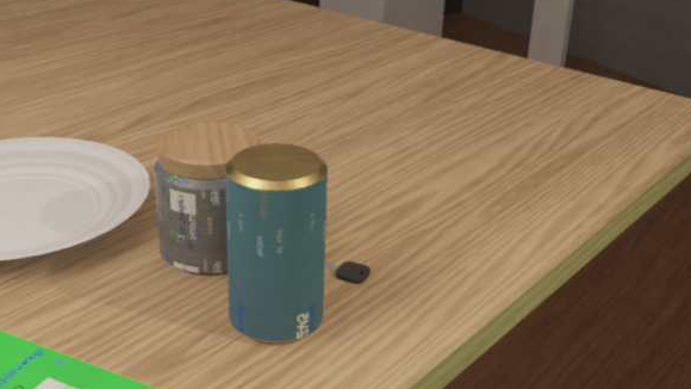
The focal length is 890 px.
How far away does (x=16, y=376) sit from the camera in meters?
0.520

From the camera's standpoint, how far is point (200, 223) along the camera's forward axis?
64.3cm

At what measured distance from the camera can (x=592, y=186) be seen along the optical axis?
32.79 inches

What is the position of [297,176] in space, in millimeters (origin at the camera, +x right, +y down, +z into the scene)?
(-30, -12, 550)

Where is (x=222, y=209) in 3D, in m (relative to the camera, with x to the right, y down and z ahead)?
(-0.090, 0.011, 0.640)

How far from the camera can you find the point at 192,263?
659 mm

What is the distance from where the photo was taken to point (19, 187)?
2.553 ft

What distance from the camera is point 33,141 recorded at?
82.3cm

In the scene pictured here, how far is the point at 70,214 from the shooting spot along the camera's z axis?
0.739 metres

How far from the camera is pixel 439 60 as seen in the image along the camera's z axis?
1.152 m

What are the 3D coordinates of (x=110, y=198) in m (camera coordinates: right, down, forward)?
(-0.203, 0.004, 0.756)

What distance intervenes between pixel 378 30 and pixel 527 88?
283 mm

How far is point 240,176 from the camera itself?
0.550m
